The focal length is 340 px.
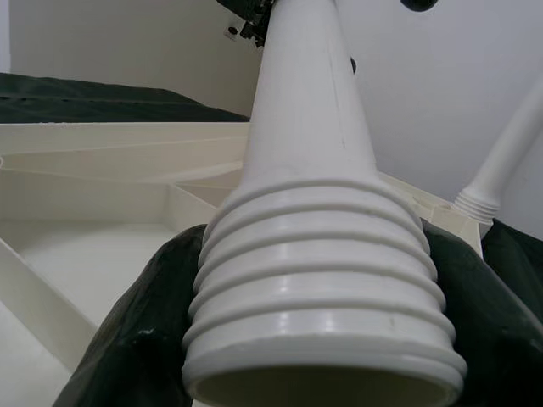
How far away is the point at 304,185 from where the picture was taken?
6.1 centimetres

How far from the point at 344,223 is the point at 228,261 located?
0.021 metres

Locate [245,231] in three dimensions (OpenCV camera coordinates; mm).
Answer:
(-5, 6, 60)

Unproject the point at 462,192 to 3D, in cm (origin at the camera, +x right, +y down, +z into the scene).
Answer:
(26.9, -1.2, 47.8)

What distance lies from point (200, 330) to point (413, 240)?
0.136ft

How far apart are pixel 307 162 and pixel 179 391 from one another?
4.8 centimetres

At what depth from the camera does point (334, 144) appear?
71 mm

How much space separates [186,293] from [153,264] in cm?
1.1

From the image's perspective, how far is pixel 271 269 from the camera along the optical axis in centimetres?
5.4

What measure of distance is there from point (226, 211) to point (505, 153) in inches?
19.58

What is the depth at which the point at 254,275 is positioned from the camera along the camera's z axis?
0.055 m

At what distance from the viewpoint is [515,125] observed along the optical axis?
1.440ft

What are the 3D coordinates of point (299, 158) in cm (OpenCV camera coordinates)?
(0.6, -0.8, 6.9)

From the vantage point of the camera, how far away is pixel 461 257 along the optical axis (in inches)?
2.64

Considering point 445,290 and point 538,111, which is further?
point 538,111

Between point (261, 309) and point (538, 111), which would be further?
point (538, 111)

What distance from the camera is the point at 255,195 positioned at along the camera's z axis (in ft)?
0.207

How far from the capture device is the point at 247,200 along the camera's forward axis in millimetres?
64

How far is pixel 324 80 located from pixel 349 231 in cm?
5.3

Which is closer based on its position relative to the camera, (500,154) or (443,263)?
(443,263)

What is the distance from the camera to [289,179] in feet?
0.200
